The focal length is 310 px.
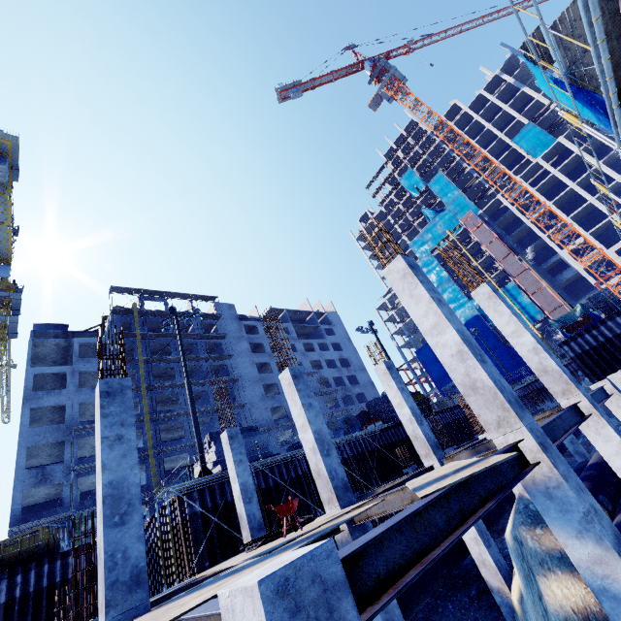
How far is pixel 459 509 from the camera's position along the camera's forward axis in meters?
3.41

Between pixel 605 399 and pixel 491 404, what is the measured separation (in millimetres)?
8322

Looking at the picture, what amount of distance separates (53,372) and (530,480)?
44868 mm

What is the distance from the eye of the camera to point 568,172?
5559 cm

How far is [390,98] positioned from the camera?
235ft

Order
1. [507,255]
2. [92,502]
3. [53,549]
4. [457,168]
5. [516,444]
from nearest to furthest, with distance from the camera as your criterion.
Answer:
[516,444]
[53,549]
[92,502]
[507,255]
[457,168]

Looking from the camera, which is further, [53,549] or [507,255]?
[507,255]

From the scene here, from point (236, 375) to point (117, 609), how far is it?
4519 centimetres

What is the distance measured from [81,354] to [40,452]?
12501 mm

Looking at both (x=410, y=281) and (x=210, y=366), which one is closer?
(x=410, y=281)

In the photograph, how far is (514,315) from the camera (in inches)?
378

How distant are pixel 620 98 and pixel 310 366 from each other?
5688 cm

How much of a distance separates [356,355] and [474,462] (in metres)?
66.5

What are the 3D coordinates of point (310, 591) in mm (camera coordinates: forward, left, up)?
(1881, -3, -1702)

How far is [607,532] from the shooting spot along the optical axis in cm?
437

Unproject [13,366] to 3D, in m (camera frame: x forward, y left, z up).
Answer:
(69.56, 66.63, -12.50)

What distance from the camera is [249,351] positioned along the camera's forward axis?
175 feet

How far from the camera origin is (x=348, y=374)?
64438 mm

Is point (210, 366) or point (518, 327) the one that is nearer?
point (518, 327)

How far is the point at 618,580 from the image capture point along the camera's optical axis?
4133 mm

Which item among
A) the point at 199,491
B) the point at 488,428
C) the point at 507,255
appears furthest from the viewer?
the point at 507,255

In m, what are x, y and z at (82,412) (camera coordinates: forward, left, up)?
(37.88, 27.76, -12.49)

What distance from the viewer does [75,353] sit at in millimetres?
37781
